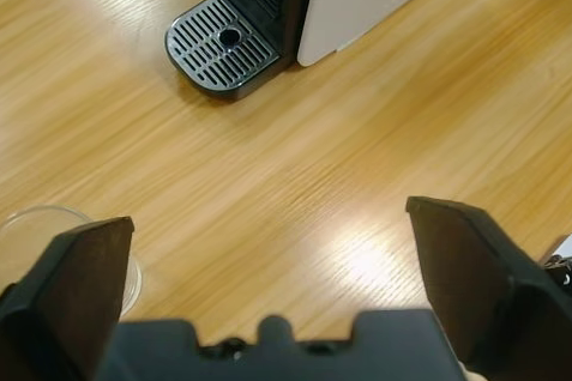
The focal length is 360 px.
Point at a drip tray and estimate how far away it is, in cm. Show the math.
Location: (215, 47)
Edge pixels: (183, 14), (249, 81)
Apparent size = √((249 - 183)² + (81 - 14)²) = 94 px
Real size ≈ 8.2 cm
Depth = focal length · real size / apparent size = 360 · 8.2 / 94 = 31.4 cm
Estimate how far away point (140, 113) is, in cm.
31.3
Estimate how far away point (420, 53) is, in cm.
35.2
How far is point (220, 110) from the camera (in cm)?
32.1
